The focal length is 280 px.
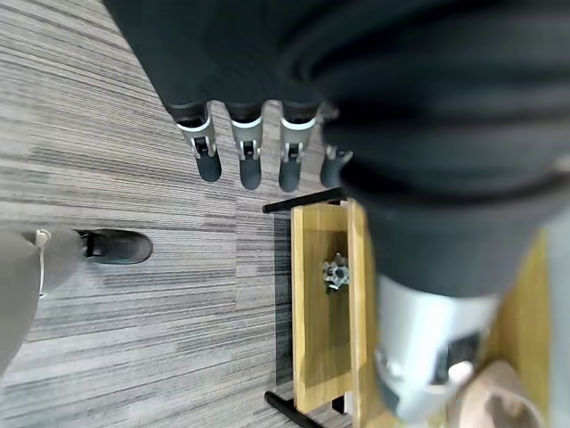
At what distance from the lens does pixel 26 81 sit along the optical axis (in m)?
0.489

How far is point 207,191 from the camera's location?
69.4 cm

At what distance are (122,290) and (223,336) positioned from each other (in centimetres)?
26.5

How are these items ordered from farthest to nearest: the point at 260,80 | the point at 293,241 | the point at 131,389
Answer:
the point at 293,241
the point at 131,389
the point at 260,80

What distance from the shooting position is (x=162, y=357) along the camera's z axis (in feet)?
2.018

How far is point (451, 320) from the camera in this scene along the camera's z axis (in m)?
0.078

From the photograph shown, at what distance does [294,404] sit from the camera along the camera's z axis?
28.98 inches

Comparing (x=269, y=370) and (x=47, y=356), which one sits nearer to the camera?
(x=47, y=356)

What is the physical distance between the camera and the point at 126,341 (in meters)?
0.574

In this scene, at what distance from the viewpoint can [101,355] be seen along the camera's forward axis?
54.5cm

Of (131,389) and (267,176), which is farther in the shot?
(267,176)

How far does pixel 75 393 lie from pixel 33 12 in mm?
705

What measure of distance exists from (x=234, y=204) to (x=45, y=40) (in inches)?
18.73

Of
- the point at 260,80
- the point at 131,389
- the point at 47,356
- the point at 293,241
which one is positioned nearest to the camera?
the point at 260,80

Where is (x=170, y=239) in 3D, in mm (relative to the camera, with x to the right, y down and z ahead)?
(-275, 19, 634)

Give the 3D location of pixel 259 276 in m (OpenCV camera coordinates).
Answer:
(-0.090, 0.129, 0.785)

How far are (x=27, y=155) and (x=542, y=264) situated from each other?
0.949m

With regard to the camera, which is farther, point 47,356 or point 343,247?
point 343,247

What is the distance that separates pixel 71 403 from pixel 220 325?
30.7 centimetres

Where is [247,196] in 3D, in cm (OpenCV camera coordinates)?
(-12.3, -9.5, 76.9)

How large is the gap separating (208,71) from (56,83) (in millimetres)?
650

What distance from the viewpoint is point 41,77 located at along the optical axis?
1.649 ft

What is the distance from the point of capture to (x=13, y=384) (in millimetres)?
464
